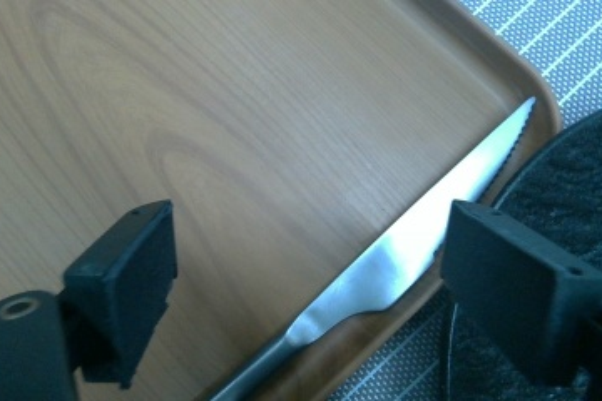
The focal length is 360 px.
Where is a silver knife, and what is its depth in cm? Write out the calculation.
Pixel: (368, 288)
Endpoints: (369, 245), (409, 286)
Apparent span = √((409 − 369)² + (286 − 245)²) = 57 px
Physical span ≈ 2.0 cm
Distance = focal length × physical span / apparent span = 360 × 2.0 / 57 = 12.6 cm
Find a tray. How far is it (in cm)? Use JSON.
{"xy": [285, 112], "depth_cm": 15.0}
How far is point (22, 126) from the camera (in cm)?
15.7
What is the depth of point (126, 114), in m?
0.154
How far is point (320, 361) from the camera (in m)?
0.134
